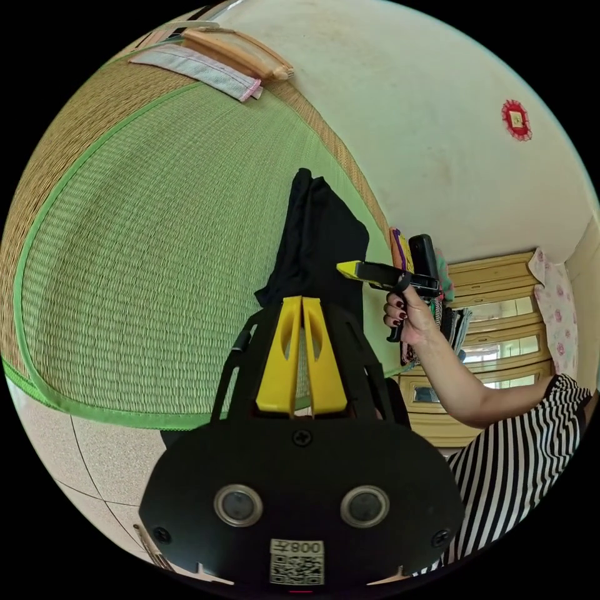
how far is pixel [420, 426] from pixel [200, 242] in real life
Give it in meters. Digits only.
2.068
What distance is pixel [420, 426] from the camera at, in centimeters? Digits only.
122.7
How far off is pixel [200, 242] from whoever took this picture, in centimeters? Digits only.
15.5
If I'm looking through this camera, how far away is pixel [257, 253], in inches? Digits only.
8.4
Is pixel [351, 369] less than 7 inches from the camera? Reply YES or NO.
YES
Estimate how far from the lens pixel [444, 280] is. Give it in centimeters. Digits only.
109.3
